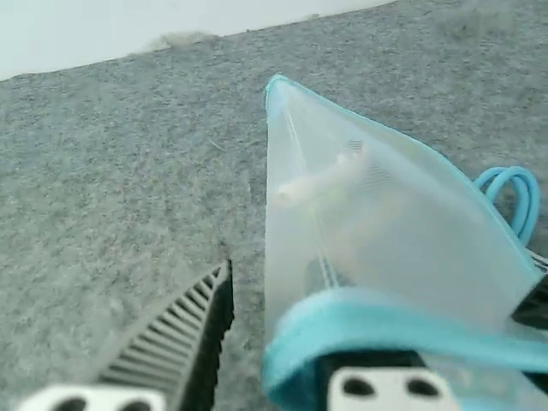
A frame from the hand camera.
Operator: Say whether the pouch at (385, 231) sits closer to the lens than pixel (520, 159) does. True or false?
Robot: true
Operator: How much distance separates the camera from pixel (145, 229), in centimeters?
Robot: It's roughly 24.0 cm from the lens.
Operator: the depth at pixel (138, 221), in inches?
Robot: Estimated at 9.6 in.
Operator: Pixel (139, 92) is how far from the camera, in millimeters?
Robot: Depth: 331 mm.
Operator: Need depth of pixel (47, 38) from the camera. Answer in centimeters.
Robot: The camera is 33.2 cm from pixel (47, 38).
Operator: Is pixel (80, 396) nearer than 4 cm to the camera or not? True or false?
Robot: false
